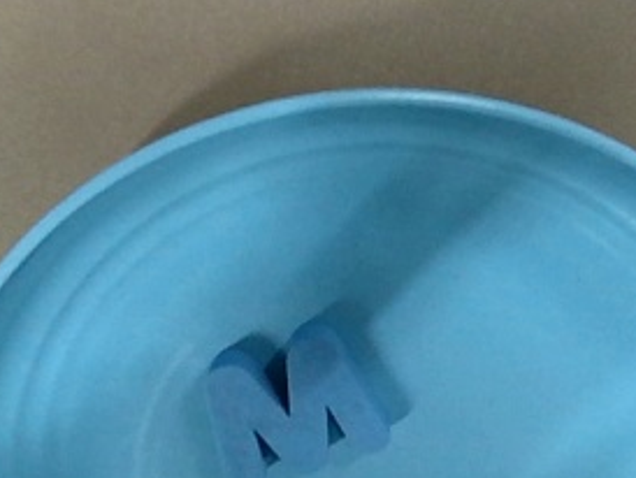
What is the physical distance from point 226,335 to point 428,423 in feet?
0.17

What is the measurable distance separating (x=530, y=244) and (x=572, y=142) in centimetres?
3.2

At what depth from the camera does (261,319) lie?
0.658 ft

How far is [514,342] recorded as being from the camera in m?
0.20

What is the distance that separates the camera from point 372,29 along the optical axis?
18.6 centimetres

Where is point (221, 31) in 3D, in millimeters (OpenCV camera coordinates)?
(-19, -42, 187)

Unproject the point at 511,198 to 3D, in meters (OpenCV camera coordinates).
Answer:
(0.041, -0.009, 0.188)

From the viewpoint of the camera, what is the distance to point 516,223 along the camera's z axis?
19.1cm

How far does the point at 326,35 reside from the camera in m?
0.19

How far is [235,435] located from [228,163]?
0.06 m

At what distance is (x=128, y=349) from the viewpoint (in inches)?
7.99

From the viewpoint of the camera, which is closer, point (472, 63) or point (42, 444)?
point (472, 63)

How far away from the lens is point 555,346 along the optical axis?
0.20 metres

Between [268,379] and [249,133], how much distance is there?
0.06 meters

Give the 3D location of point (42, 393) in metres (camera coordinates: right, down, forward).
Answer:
(-0.060, 0.034, 0.203)

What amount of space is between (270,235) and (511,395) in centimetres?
6.7

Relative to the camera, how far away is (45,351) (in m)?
0.20

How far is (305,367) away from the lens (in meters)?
0.19

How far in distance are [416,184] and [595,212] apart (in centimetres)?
3.8
